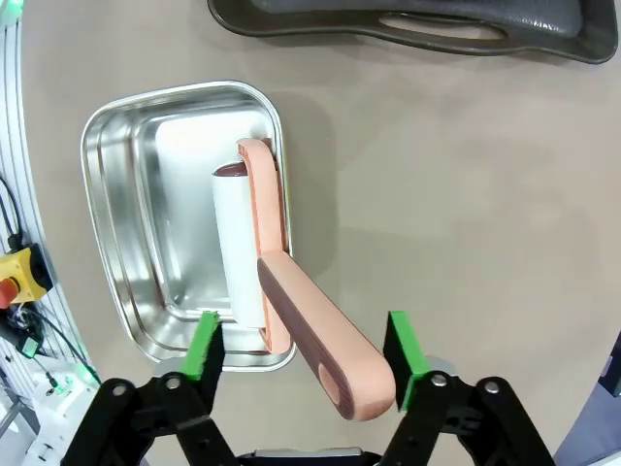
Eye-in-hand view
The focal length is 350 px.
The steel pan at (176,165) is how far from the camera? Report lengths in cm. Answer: 23.8 centimeters
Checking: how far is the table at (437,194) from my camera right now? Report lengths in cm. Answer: 23.7 centimeters
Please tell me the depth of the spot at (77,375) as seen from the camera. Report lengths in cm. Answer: 51.4 centimeters
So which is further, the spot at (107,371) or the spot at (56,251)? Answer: the spot at (107,371)
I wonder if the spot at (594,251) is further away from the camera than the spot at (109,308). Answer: nope
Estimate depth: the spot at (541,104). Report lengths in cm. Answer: 20.6 centimeters
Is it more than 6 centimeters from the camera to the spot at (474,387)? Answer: yep
